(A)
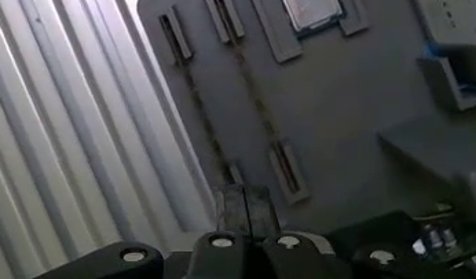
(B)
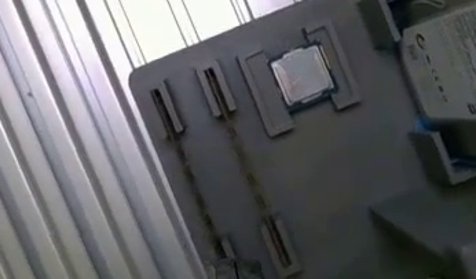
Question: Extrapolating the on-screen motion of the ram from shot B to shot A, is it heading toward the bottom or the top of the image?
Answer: the top

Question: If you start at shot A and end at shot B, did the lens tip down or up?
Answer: up

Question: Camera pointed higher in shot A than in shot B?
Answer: no

